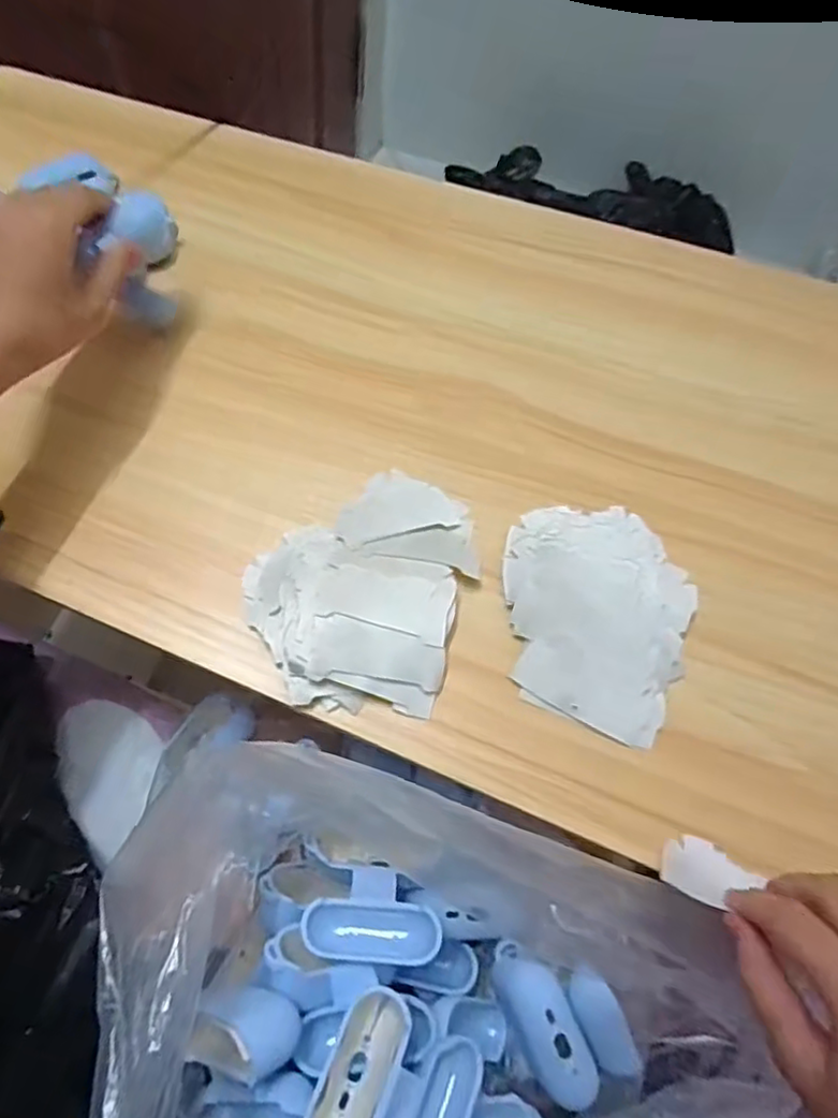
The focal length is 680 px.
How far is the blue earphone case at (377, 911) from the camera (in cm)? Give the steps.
Opposite edges: (299, 922), (440, 922)
Actual size ≈ 6.8 cm
Size in pixels = 440 − 299 = 141 px
Distance = focal length × actual size / size in pixels = 680 × 6.8 / 141 = 32.8 cm
